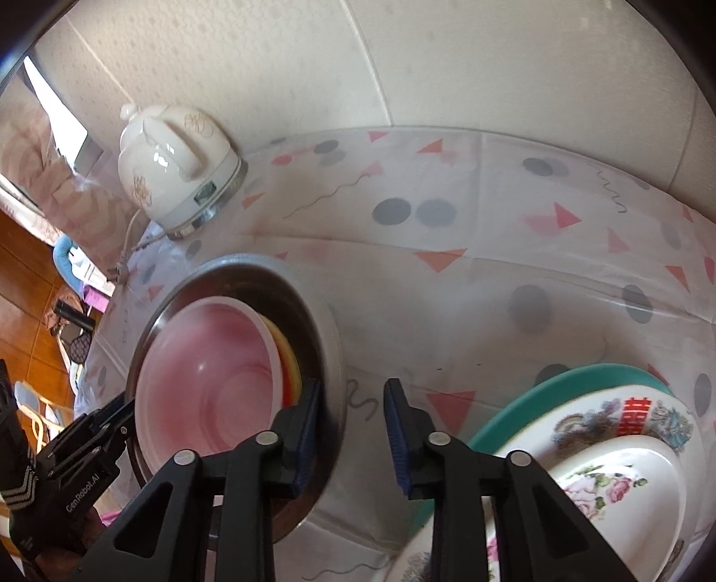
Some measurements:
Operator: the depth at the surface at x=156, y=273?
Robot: 28.9 centimeters.
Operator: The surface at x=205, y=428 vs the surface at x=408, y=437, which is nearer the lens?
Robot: The surface at x=408, y=437.
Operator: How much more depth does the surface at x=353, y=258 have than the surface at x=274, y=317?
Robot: 5.1 centimeters.
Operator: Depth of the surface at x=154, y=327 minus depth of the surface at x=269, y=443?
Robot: 8.6 centimeters.
